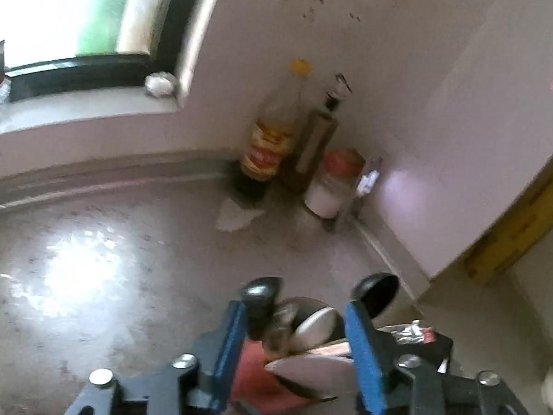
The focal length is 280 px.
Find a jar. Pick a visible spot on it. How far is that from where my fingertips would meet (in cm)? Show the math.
Where the fingertips would meet: pixel (292, 308), depth ≈ 13.1 cm
Jar: pixel (331, 188), depth ≈ 49.6 cm
Forward = object depth - fingertip depth = 49.6 - 13.1 = 36.5 cm
Right of the fingertips ≈ 6.9 cm
Down from the fingertips ≈ -11.7 cm
Straight-line distance = √(forward² + right² + down²) = √(36.5² + 6.9² + (-11.7)²) = 38.9 cm
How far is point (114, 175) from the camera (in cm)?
37.4
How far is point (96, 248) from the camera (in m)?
0.311
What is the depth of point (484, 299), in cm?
61.5
